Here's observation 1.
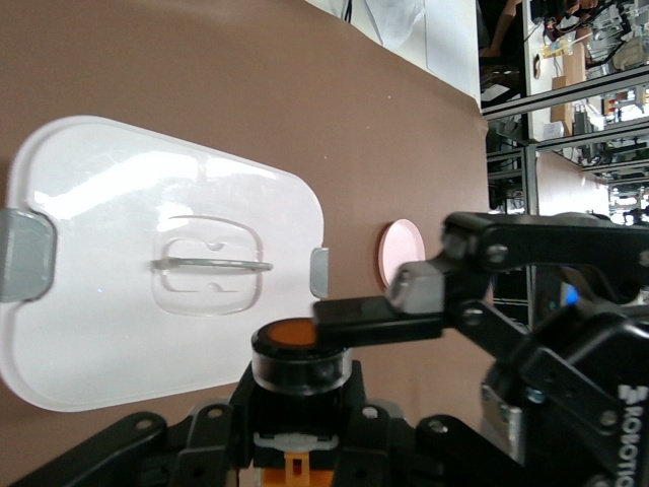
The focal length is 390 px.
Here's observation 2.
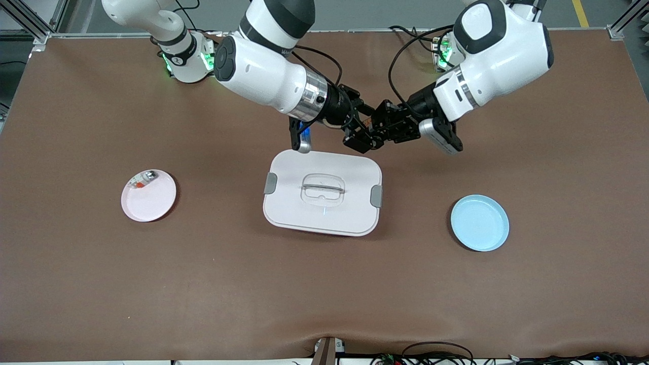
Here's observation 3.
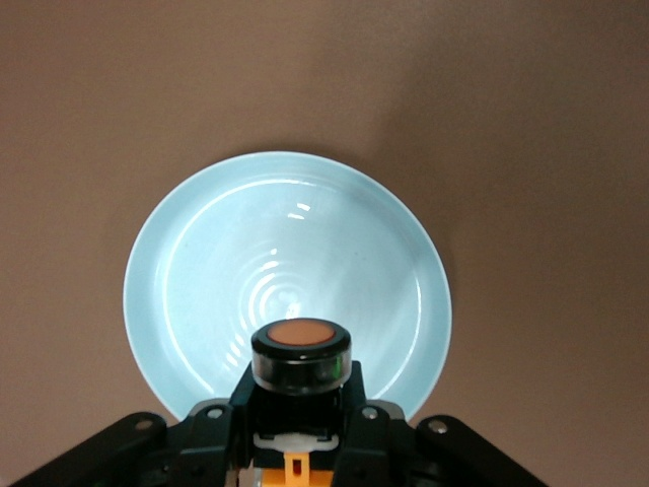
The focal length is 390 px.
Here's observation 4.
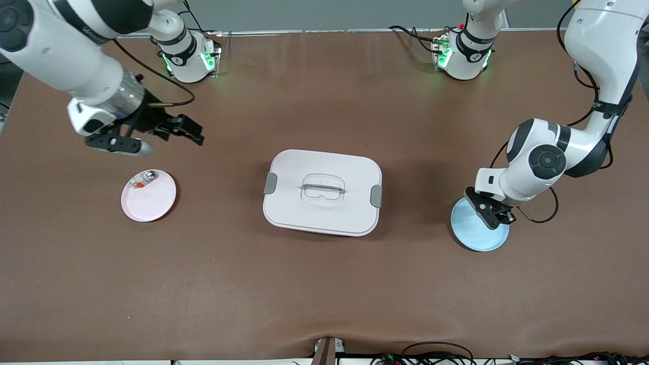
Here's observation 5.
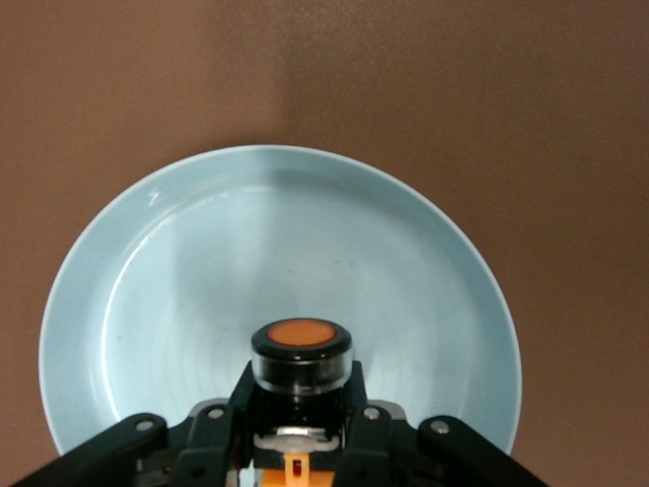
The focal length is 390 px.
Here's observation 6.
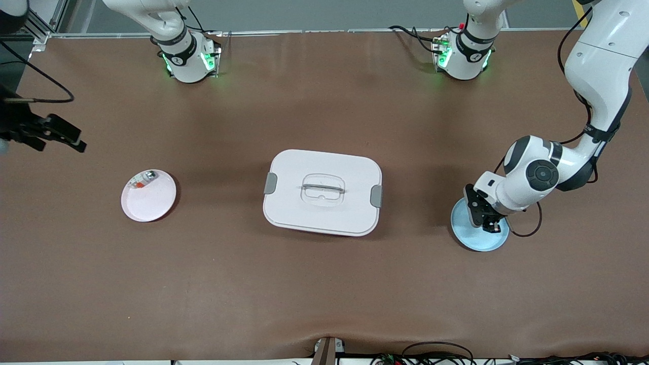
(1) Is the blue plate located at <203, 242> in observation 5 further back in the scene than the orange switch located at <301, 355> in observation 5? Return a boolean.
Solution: True
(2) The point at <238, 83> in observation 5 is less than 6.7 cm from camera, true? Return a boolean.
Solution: False
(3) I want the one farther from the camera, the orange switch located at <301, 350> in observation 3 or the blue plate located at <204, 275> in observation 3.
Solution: The blue plate
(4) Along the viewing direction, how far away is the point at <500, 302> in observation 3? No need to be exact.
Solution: 23 cm
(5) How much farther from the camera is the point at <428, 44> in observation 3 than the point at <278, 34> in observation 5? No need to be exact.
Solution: 5 cm
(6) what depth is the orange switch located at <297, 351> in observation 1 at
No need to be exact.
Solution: 12 cm
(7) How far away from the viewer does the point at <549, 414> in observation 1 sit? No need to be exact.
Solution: 12 cm
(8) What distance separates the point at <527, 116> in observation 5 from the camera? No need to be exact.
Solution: 15 cm
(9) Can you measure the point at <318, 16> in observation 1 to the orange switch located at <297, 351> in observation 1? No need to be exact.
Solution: 78 cm
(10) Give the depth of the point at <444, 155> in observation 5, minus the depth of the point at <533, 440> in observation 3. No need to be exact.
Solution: -9 cm
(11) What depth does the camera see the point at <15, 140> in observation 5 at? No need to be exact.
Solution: 16 cm
